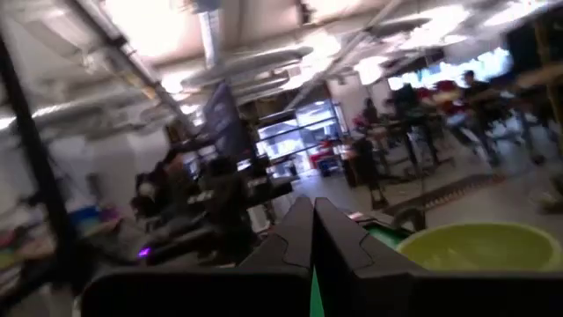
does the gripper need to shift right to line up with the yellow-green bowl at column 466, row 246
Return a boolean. True
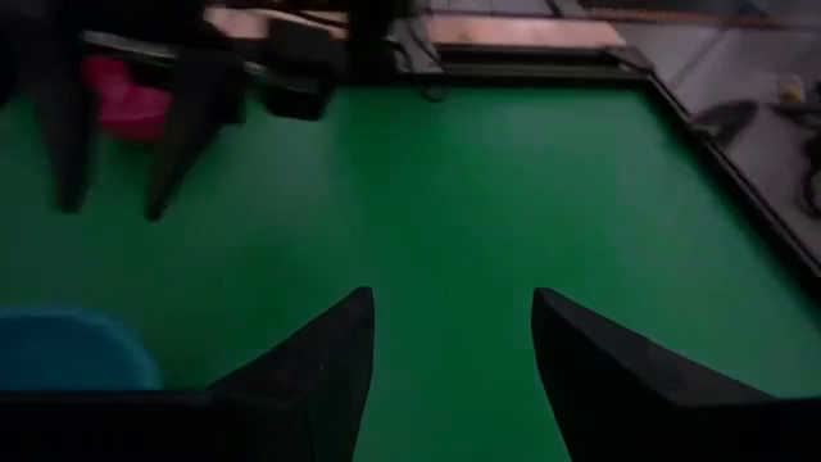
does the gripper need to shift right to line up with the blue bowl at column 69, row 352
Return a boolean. False
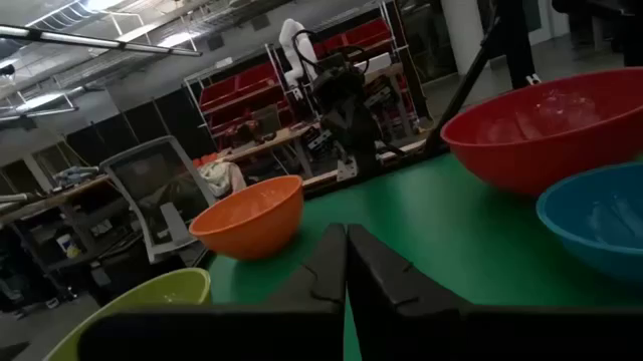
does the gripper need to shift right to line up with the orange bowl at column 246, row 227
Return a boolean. False
